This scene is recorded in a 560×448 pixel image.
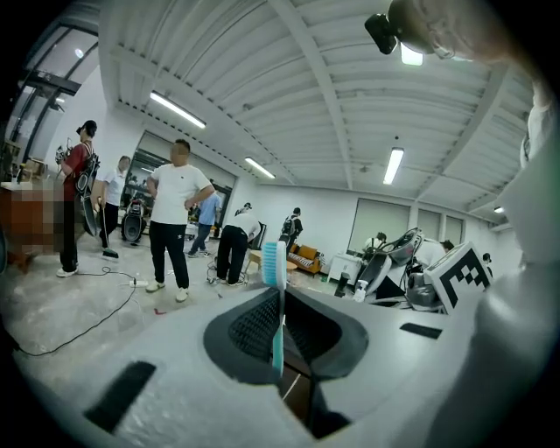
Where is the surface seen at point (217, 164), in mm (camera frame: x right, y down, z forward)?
(-2129, -1987, 4057)

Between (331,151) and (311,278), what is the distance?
9.992 ft

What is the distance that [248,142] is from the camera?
2812mm

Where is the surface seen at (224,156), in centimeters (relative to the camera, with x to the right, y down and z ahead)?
(-188.7, -228.1, 403.2)

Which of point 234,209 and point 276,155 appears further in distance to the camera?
point 234,209

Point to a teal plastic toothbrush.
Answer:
[274, 263]

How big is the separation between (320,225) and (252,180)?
332.9 cm

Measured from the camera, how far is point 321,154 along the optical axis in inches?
106.50

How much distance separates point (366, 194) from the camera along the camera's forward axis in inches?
139.93

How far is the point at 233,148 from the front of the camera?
3.375 m

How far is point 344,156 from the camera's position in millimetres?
2207

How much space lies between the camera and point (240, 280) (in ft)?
6.815

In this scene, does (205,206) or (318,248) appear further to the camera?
(318,248)

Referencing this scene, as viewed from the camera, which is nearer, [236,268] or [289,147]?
[236,268]

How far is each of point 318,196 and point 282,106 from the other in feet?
10.011

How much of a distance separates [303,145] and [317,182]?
1753mm

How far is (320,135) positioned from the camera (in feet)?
6.946

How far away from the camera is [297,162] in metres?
3.372
